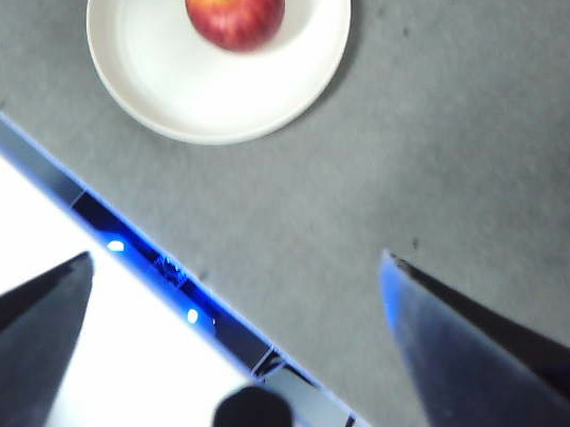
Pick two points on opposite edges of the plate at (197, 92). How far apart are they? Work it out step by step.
Real span ≈ 20.1 cm
Opposite edges: (88, 32), (347, 32)
Span in the image = 347 - 88 = 259 px
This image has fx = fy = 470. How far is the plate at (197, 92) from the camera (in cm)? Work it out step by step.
Distance = focal length × real span / span in the image = 470 × 20.1 / 259 = 36.5 cm
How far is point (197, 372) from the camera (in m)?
0.36
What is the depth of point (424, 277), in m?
0.12
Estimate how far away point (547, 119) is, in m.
0.35
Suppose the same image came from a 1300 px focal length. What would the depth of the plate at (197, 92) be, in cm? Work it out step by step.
Distance = focal length × real span / span in the image = 1300 × 20.1 / 259 = 100.9 cm
